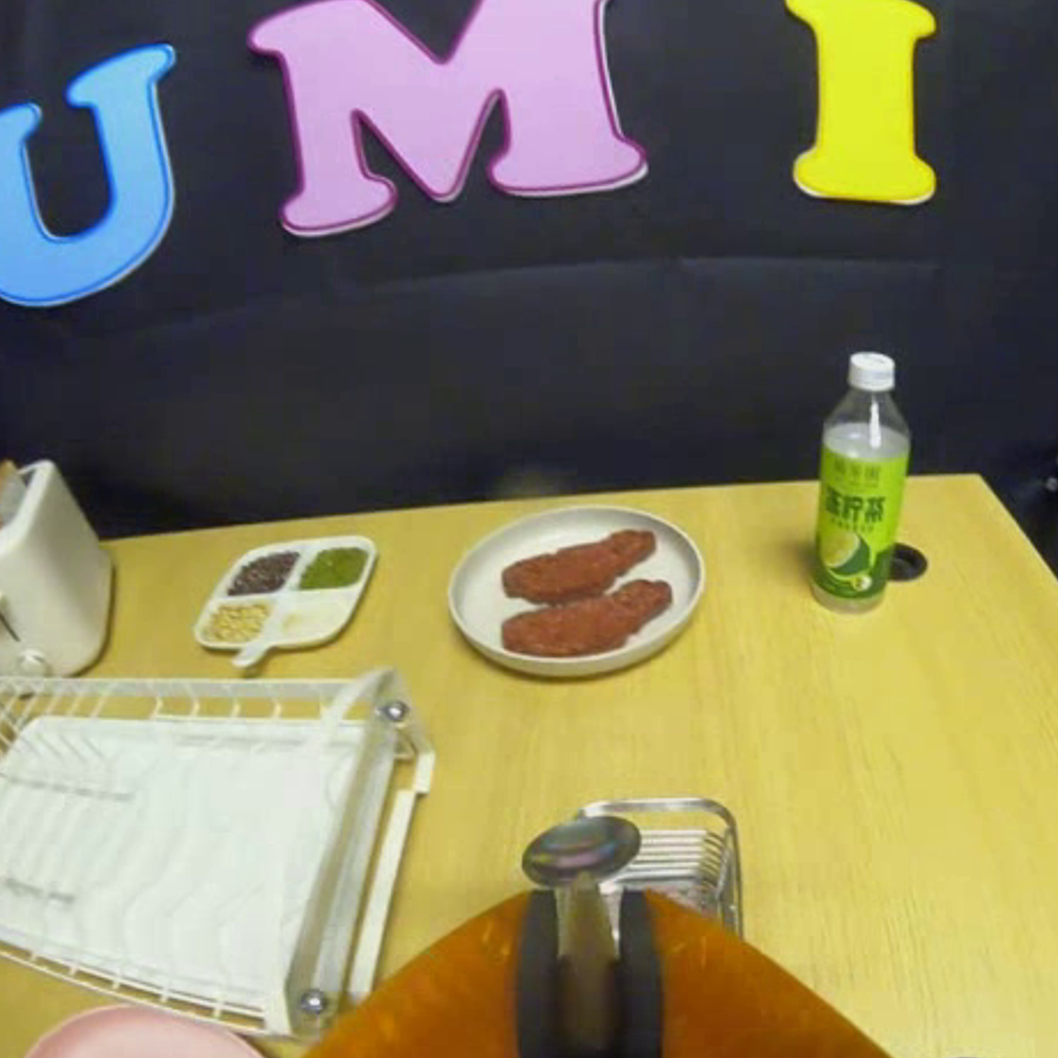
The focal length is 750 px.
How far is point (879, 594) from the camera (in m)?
0.523
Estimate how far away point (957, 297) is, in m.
0.678
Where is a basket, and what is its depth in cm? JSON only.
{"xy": [143, 824], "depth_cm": 42.0}
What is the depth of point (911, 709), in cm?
45.1
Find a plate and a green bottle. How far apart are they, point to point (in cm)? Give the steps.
Plate: at (571, 525), depth ≈ 63.7 cm
Green bottle: at (859, 518), depth ≈ 48.4 cm
Difference across the image ≈ 19.8 cm
Depth difference = 63.7 − 48.4 = 15.3 cm
Straight-line distance = √(difference across the image² + depth difference²) = √(19.8² + 15.3²) = 25.0 cm
